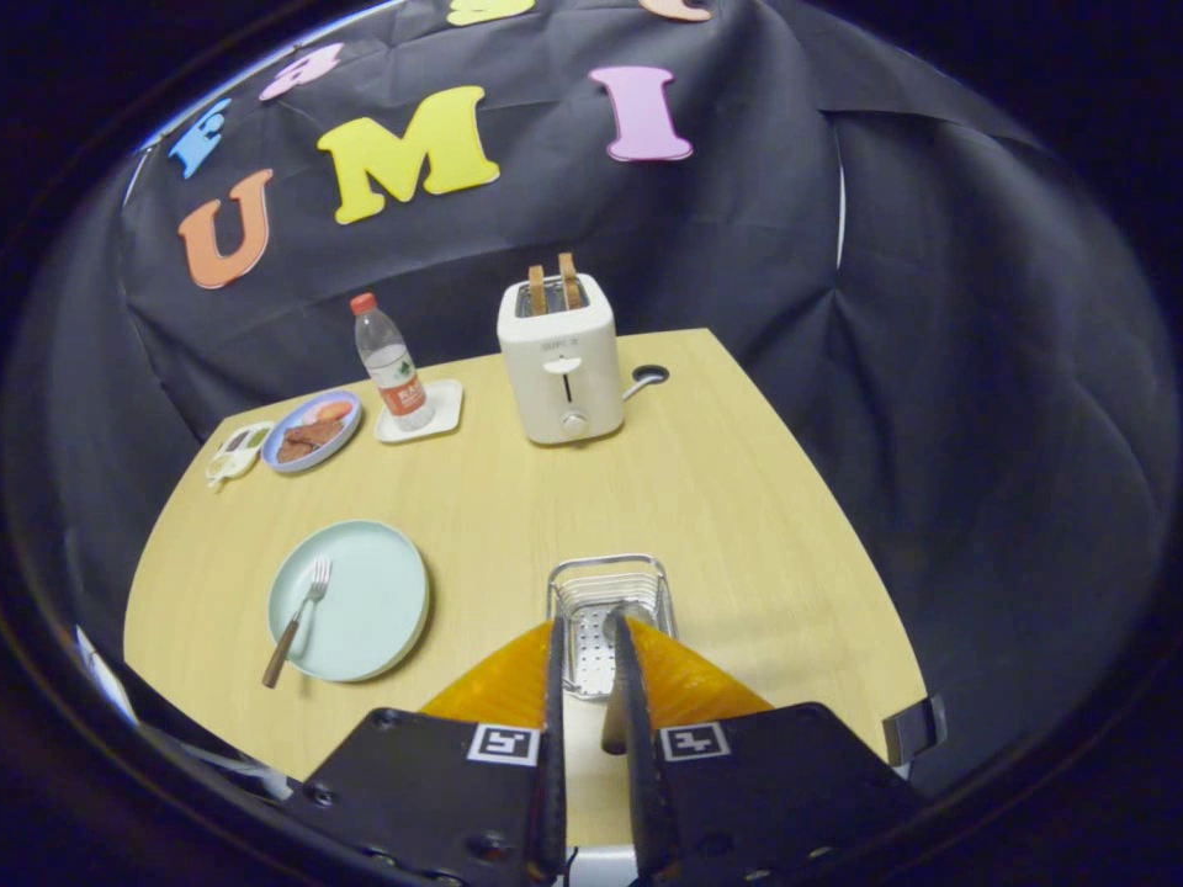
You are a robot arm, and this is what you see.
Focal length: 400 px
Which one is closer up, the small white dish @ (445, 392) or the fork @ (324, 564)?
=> The fork is the nearer one.
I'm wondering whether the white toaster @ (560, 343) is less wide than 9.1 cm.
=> No
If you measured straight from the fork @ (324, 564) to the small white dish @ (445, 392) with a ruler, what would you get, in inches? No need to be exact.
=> Just about 15 in.
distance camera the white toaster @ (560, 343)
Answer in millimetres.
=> Somewhere near 380 mm.
